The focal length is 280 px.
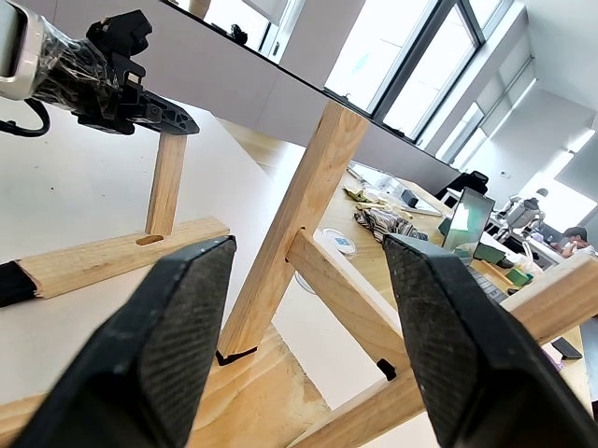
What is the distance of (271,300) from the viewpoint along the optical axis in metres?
0.245

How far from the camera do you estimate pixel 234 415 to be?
0.709 ft

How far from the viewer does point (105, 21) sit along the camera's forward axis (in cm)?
23.4

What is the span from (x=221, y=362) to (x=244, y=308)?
57 mm

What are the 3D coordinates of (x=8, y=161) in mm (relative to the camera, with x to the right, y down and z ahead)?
(-358, -86, 338)

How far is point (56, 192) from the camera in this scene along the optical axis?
336mm

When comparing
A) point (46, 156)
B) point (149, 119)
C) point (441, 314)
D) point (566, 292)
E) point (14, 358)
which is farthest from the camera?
point (46, 156)

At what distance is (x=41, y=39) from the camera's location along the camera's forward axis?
191mm

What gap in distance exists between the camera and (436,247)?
84 mm

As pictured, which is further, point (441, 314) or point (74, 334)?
point (74, 334)

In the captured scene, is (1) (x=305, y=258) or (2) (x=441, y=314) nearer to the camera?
(2) (x=441, y=314)

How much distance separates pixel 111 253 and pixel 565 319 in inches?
13.59

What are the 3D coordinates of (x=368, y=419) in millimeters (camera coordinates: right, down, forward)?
(37, 107, 164)

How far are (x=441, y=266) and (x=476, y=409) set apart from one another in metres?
0.030

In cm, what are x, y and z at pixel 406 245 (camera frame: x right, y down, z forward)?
(3.1, 0.4, 8.6)

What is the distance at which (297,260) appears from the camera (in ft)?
0.721

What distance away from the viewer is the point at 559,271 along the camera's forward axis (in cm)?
11.6

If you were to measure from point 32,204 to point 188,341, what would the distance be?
14.17 inches

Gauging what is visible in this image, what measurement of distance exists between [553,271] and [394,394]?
9.8 centimetres

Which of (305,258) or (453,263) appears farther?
(305,258)

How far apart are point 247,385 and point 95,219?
25.9 cm

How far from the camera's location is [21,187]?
1.037 ft

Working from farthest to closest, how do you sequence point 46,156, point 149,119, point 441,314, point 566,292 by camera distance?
1. point 46,156
2. point 149,119
3. point 566,292
4. point 441,314
